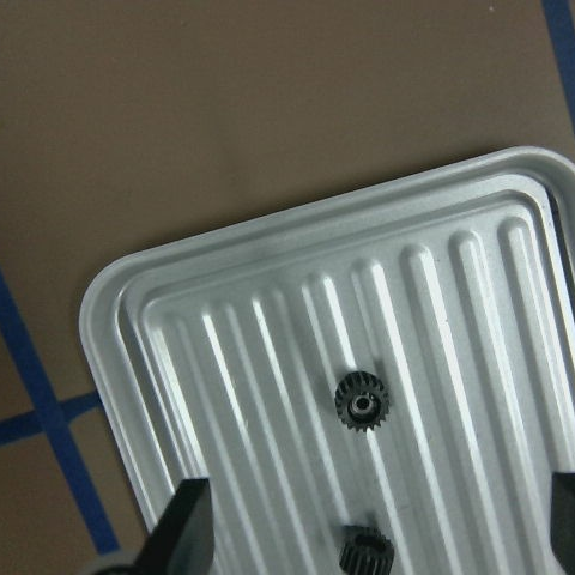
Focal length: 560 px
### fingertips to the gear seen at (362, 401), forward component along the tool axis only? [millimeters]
60 millimeters.

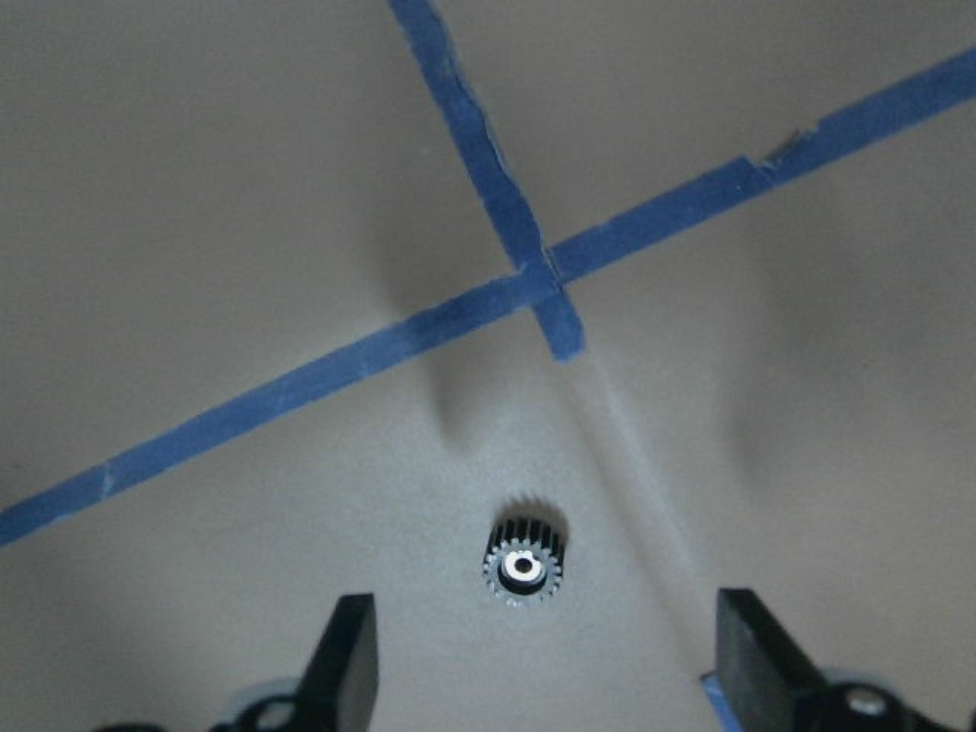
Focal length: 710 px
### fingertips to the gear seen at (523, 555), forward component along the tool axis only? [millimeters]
34 millimeters.

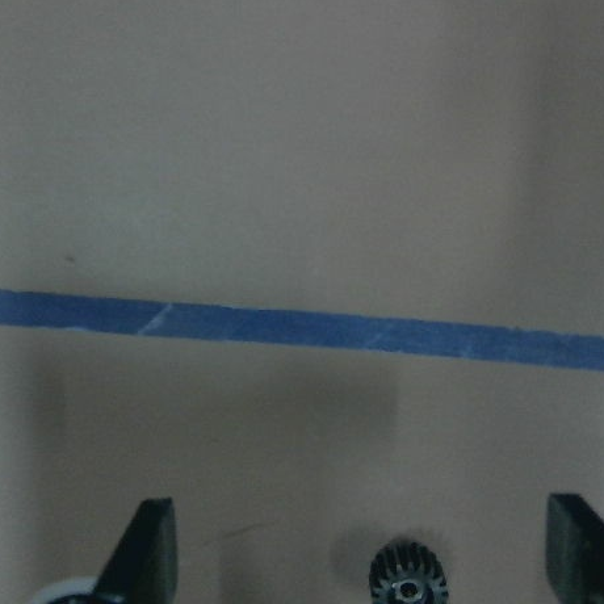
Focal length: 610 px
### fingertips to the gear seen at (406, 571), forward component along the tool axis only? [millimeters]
10 millimeters.

